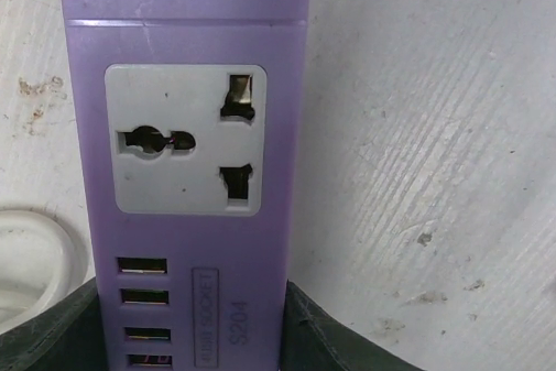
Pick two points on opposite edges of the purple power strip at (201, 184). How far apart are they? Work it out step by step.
Physical size ≈ 4.8 cm
Edge pixels: (86, 184), (292, 184)
Apparent size = 292 - 86 = 206 px
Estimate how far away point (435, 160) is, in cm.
13.6
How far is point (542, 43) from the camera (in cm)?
12.0
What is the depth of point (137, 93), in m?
0.102
